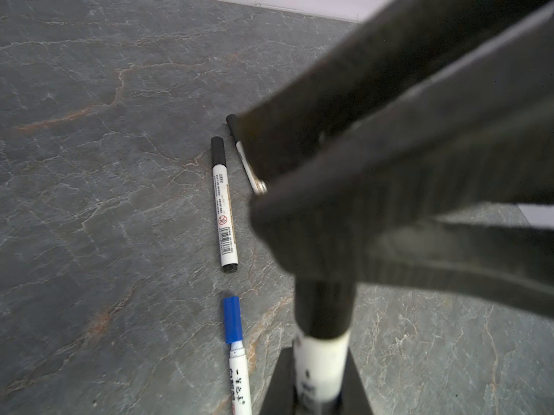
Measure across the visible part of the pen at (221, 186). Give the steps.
True size ~ 13.8 cm
Endpoints: (216, 136), (230, 272)
Size in the image = sqrt((230 - 216)**2 + (272 - 136)**2) = 137 px
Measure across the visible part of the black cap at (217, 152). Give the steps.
True size ~ 3.1 cm
Endpoints: (216, 136), (219, 164)
Size in the image = sqrt((219 - 216)**2 + (164 - 136)**2) = 28 px
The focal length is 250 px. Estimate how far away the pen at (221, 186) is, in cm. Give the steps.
Depth = focal length * true size / size in the image = 250 * 13.8 / 137 = 25.2 cm
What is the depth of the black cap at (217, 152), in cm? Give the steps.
Depth = focal length * true size / size in the image = 250 * 3.1 / 28 = 27.7 cm
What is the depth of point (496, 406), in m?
0.299
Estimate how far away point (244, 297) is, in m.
0.229
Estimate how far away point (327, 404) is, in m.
0.064
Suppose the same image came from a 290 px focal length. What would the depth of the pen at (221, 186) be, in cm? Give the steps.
Depth = focal length * true size / size in the image = 290 * 13.8 / 137 = 29.2 cm
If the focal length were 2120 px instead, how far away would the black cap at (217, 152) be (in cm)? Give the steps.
Depth = focal length * true size / size in the image = 2120 * 3.1 / 28 = 234.7 cm
